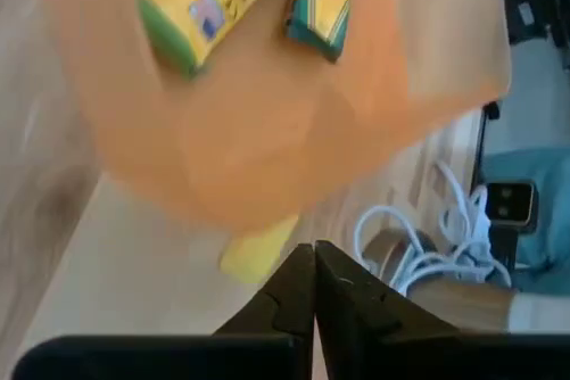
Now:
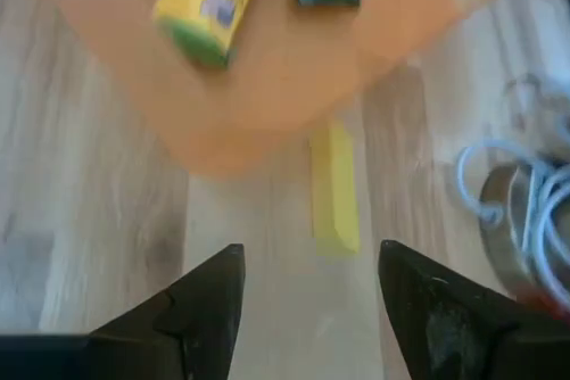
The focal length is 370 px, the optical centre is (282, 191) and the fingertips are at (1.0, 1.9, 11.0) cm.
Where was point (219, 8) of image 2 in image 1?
[206, 17]
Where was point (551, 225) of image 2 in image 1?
[405, 294]
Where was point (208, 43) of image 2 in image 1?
[181, 46]
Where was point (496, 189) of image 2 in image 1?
[379, 250]
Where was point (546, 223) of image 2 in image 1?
[403, 291]
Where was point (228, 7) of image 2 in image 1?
[216, 19]
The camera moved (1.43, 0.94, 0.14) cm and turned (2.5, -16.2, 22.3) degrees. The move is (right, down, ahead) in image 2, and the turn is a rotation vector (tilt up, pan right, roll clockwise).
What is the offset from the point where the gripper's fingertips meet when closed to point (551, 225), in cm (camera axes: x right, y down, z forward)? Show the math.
In image 1: (405, 294)
Lens distortion: small
Corrected for the turn = (405, 294) rotated by (-2.5, 16.2, -22.3) degrees = (578, 243)
Disparity in x = 578 − 551 = 27 px
Pixels from centre = 578 − 282 = 296 px
Depth = (focal length × move right − pixels from centre × move ahead) ÷ disparity = (370 × 1.43 − 296 × 0.14) ÷ 27 = (529.1 − 41.44) ÷ 27 = 487.66 ÷ 27 = 18.1 cm
Right of the camera = (x − centre x) × depth ÷ focal length = (551 − 282) × 18.1 ÷ 370 = 13.2 cm
Down from the camera = (y − centre y) × depth ÷ focal length = (225 − 191) × 18.1 ÷ 370 = 1.7 cm
Offset = (right, down, depth) − fingertips = (13.2, 1.7, 18.1) − (1.0, 1.9, 11.0) = (12.2, -0.2, 7.1) cm
Between the fingers? no
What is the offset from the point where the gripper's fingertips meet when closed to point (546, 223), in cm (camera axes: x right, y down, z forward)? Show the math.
In image 1: (403, 291)
Lens distortion: small, but the point shifts too little to triangulate reliably
Estimated depth ≈ 18.9 cm
Right of the camera ≈ 13.7 cm
Down from the camera ≈ 1.7 cm
Offset = (right, down, depth) − fingertips = (13.7, 1.7, 18.9) − (1.0, 1.9, 11.0) = (12.7, -0.2, 7.9) cm
Between the fingers? no
